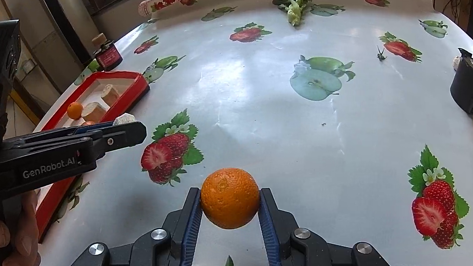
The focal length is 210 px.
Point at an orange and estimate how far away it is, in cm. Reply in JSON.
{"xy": [229, 195], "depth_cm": 10.3}
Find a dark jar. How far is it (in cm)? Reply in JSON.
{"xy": [106, 55], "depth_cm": 40.9}
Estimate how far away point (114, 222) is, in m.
0.177
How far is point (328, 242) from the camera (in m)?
0.123
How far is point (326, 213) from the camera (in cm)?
13.7
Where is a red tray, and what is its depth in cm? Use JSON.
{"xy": [139, 87], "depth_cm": 28.5}
